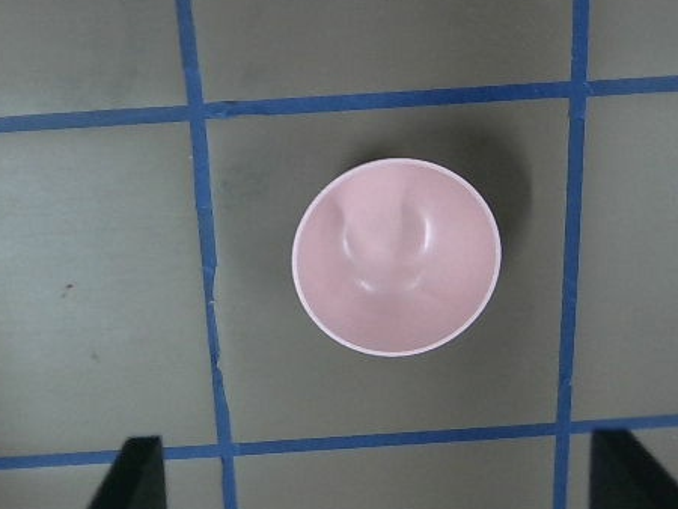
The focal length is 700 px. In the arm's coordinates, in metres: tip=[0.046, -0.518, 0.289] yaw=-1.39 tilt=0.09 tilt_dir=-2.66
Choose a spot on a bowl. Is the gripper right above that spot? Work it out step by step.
Bowl: pixel (395, 258)
Where the gripper would land: (332, 207)
Error right in the image ≈ 0.040 m
Error up in the image ≈ -0.037 m
Image right, in the arm's axes = (cos(yaw), sin(yaw)) = (cos(-1.39), sin(-1.39)) = (0.180, -0.984)
Image up, in the arm's axes = (-sin(yaw), cos(yaw)) = (0.984, 0.180)
Move = error right × image right + error up × image up = 0.040 × (0.180, -0.984) + (-0.037) × (0.984, 0.180) = (-0.029, -0.046) m
New position = tip + move = (0.046, -0.518) + (-0.029, -0.046) = (0.017, -0.564) m
Distance to move = √((-0.029)² + (-0.046)²) = 0.054 m
Lined up (within 0.02 m)? 0.054 ≥ 0.02, so no
